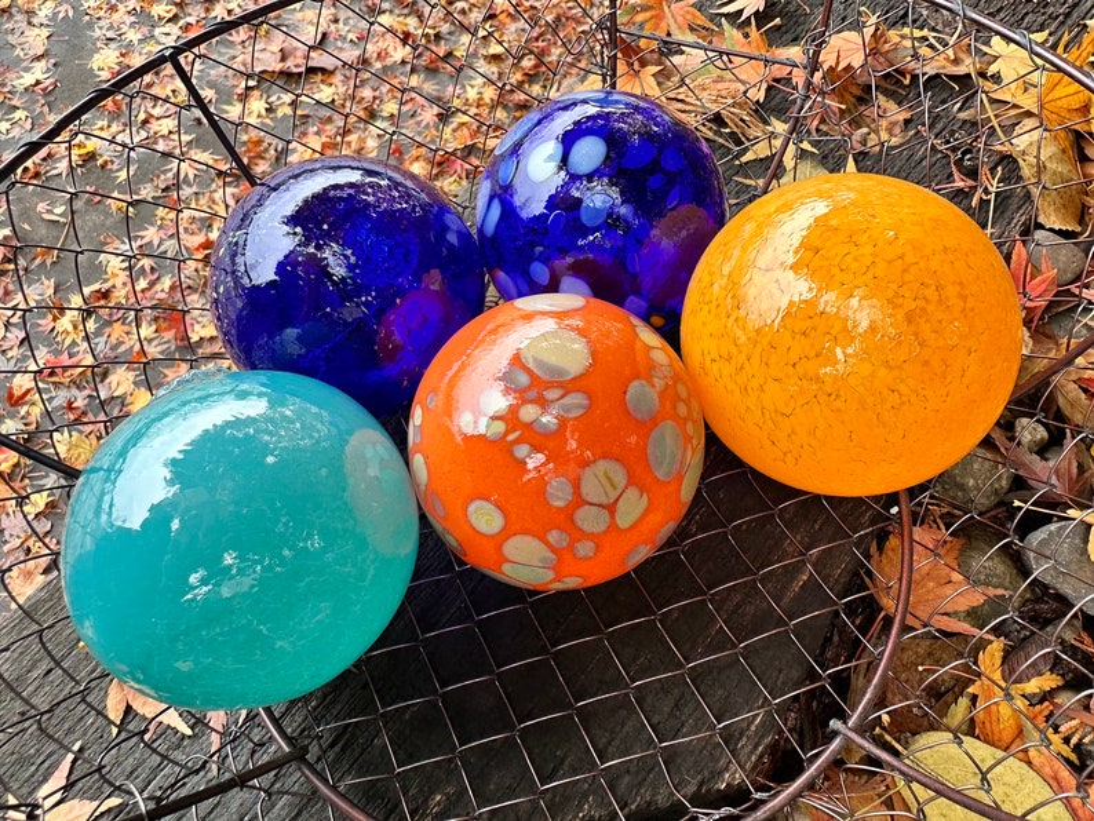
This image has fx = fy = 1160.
How far is the turquoise glass sphere at pixel column 240, row 539 to the dark blue glass ball at pixel column 345, row 277? In inches, please. Format: JSON
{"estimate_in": 5.2}
Give the depth of the gray pebble at pixel column 992, row 573 relative to the camera. In inches, please. Format: JSON
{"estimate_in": 22.6}
Could you check which is nearer to the camera, the turquoise glass sphere at pixel column 240, row 539 or pixel column 702, row 575? Format: JSON
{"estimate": "turquoise glass sphere at pixel column 240, row 539"}
Find the depth of the small rock at pixel column 976, row 480. In inches, please. Format: JSON
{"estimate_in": 23.1}
Please tell me whether the orange glass sphere at pixel column 852, row 334 or pixel column 1045, row 132 is farther from the camera. Format: JSON
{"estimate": "pixel column 1045, row 132"}
Quick one: depth of the dark blue glass ball at pixel column 345, row 277? In inches, please. Format: JSON
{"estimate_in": 19.9}
